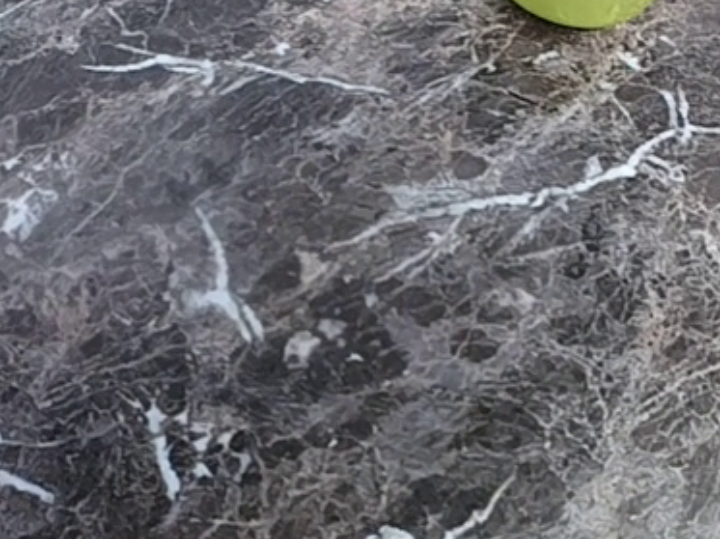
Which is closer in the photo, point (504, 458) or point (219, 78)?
point (504, 458)

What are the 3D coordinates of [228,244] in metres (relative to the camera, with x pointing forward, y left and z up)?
(0.287, 0.058, 0.011)

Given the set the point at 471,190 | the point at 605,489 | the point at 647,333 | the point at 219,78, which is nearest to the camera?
the point at 605,489

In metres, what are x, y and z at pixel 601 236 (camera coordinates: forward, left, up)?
(0.279, -0.106, 0.014)

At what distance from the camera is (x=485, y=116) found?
30.7 cm

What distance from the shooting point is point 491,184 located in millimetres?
292

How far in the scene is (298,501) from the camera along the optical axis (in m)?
0.24

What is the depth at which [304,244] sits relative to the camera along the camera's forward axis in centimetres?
28.5

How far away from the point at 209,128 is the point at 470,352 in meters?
0.16

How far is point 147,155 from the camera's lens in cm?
31.0

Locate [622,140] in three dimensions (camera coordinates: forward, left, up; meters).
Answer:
(0.299, -0.127, 0.061)

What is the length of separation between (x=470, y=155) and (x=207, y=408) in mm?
161

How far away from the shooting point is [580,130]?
0.30 meters

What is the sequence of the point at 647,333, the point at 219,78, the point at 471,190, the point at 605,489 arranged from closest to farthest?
the point at 605,489
the point at 647,333
the point at 471,190
the point at 219,78

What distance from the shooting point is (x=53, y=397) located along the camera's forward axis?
0.26 meters

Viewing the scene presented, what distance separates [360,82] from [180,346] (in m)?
0.15

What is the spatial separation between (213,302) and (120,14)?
0.20 m

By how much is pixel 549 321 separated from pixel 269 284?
11.8 centimetres

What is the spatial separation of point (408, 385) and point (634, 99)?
0.602 ft

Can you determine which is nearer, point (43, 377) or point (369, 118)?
point (43, 377)

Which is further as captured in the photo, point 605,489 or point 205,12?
point 205,12

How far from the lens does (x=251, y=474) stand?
24.8cm

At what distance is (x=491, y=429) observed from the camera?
250 mm
